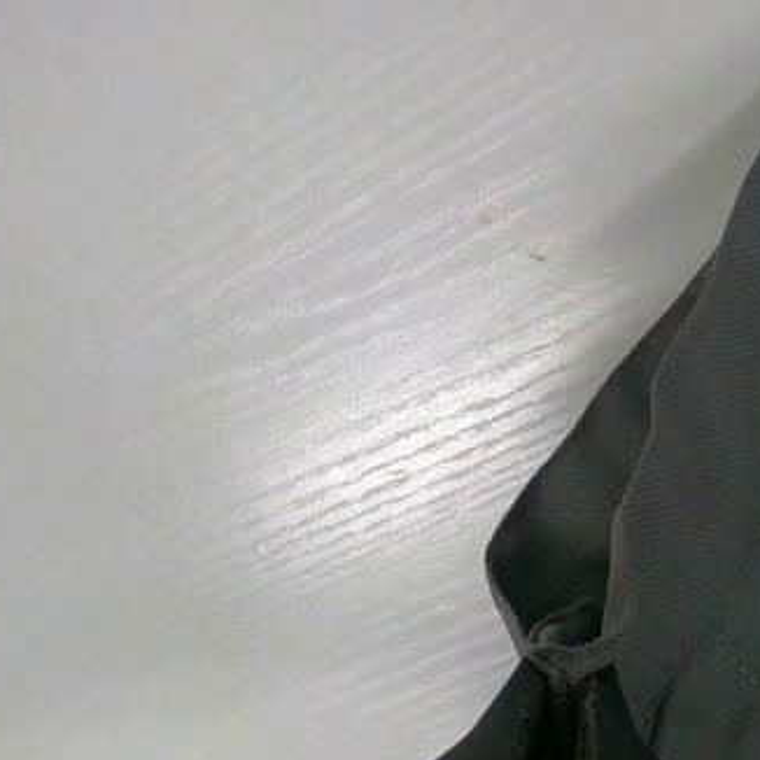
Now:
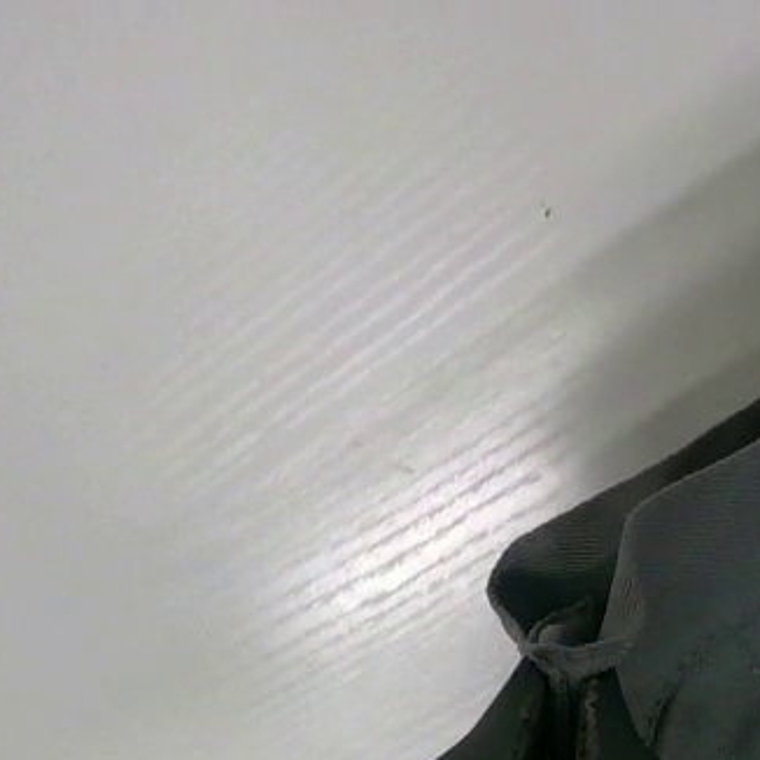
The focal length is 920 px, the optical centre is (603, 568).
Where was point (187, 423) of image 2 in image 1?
[293, 172]
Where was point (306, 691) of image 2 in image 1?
[387, 501]
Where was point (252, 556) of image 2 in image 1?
[348, 338]
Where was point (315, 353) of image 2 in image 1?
[453, 106]
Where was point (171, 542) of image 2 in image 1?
[256, 311]
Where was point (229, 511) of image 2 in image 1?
[328, 283]
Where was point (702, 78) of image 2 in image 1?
out of view
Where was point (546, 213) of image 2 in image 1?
out of view
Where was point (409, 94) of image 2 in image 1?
out of view
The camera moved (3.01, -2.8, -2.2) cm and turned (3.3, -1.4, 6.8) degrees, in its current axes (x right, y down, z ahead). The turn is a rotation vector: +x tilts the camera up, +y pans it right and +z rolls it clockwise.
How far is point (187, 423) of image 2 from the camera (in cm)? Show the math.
Match in image 1: (293, 172)
Lens distortion: small
With the camera's turn undone = (293, 172) rotated by (-3.3, 1.4, -6.8) degrees = (284, 273)
Shift in y = 273 - 423 = -150 px
Pixels from centre = 273 - 568 = -295 px
Depth = (focal length · move down - pixels from centre · move ahead) / shift = (920 · (-2.8) - (-295) · (-2.2)) / (-150) = (-2576 - 649) / (-150) = -3225 / (-150) = 21.5 cm
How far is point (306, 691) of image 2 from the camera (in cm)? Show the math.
Match in image 1: (387, 501)
Lens distortion: small
With the camera's turn undone = (387, 501) rotated by (-3.3, 1.4, -6.8) degrees = (408, 579)
Shift in y = 579 - 691 = -112 px
Pixels from centre = 579 - 568 = 11 px
Depth = (focal length · move down - pixels from centre · move ahead) / shift = (920 · (-2.8) - 11 · (-2.2)) / (-112) = (-2576 - (-24.2)) / (-112) = -2551.8 / (-112) = 22.8 cm
